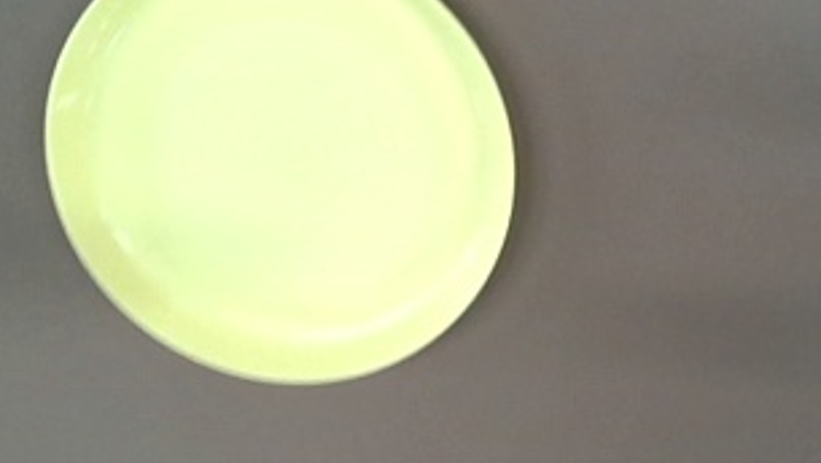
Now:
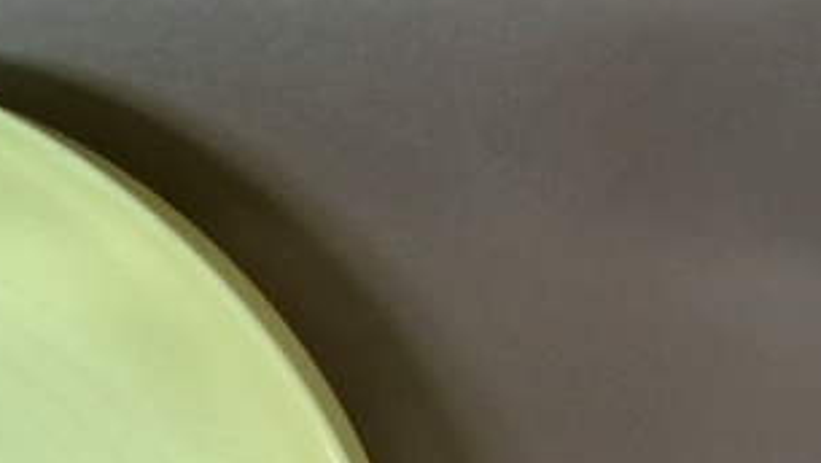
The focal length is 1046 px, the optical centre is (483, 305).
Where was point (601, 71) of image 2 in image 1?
[581, 69]
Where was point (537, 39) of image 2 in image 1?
[561, 57]
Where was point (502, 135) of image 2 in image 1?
[546, 88]
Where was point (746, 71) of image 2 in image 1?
[626, 73]
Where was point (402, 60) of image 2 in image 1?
[515, 60]
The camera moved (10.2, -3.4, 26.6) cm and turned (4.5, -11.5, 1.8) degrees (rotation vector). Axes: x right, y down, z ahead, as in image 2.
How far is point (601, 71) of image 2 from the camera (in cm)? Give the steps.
Match in image 1: (581, 69)
Lens distortion: small
Without the rotation = (581, 69) rotated by (-4.5, 11.5, -1.8) degrees = (790, 140)
Shift in x = 790 - 601 = 189 px
Pixels from centre = 790 - 483 = 307 px
Depth = (focal length × move right - pixels from centre × move ahead) / shift = (1046 × 10.2 - 307 × 26.6) / 189 = (10669.2 - 8166.2) / 189 = 2503 / 189 = 13.2 cm
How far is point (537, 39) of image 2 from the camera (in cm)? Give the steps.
Match in image 1: (561, 57)
Lens distortion: small
Without the rotation = (561, 57) rotated by (-4.5, 11.5, -1.8) degrees = (769, 130)
Shift in x = 769 - 537 = 232 px
Pixels from centre = 769 - 483 = 286 px
Depth = (focal length × move right - pixels from centre × move ahead) / shift = (1046 × 10.2 - 286 × 26.6) / 232 = (10669.2 - 7607.6) / 232 = 3061.6 / 232 = 13.2 cm
